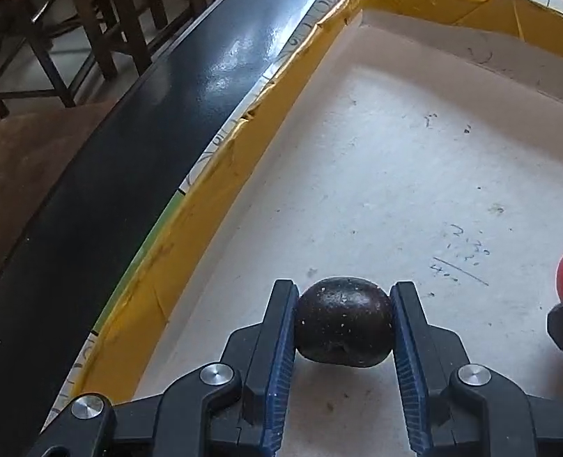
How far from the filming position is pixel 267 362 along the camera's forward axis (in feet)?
0.29

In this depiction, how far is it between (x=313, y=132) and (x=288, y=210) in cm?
3.6

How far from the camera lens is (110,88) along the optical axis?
1.29 m

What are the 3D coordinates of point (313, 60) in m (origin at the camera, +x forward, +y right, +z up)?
(0.156, 0.011, 0.065)

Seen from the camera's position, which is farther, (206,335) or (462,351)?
(206,335)

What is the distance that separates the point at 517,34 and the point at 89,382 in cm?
21.0

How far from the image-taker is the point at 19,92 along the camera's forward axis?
127.4 centimetres

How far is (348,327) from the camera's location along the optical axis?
10.9 centimetres

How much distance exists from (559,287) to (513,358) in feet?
0.10

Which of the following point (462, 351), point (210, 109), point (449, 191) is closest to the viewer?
point (462, 351)

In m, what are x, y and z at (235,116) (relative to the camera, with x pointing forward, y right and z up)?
(0.131, -0.015, 0.035)

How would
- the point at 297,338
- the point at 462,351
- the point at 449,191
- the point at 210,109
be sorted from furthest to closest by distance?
the point at 210,109, the point at 449,191, the point at 297,338, the point at 462,351

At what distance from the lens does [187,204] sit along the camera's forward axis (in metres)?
0.11

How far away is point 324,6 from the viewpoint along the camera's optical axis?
0.637 ft

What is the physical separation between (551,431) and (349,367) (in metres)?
0.07

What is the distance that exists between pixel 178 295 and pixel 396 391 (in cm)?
7.3

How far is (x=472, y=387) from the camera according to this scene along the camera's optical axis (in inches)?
2.87

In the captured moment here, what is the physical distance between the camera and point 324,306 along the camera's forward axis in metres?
0.11

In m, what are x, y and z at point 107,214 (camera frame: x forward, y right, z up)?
(0.166, -0.072, 0.005)

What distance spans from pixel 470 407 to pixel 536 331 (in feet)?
0.26

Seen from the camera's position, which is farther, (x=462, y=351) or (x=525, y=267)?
(x=525, y=267)

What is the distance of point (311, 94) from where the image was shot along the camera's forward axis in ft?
0.57
